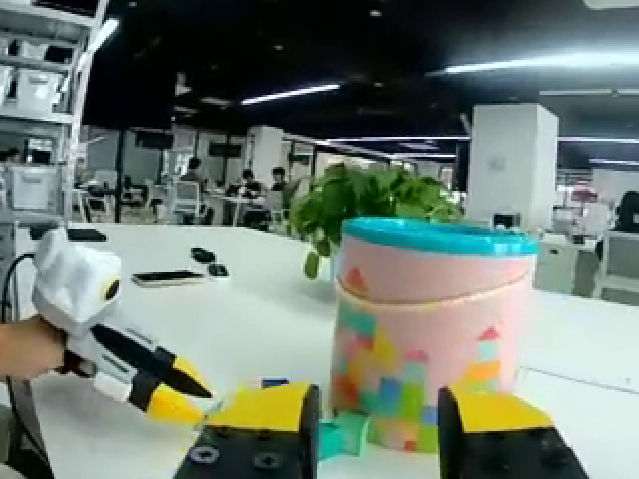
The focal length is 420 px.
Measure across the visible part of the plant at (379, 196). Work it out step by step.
True size ≈ 32.0 cm
Endpoints: (288, 220), (438, 181)
Size in pixels = √((438 - 288)² + (220 - 181)²) = 155 px
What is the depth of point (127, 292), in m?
0.71
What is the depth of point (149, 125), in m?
2.28
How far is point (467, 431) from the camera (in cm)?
8.3
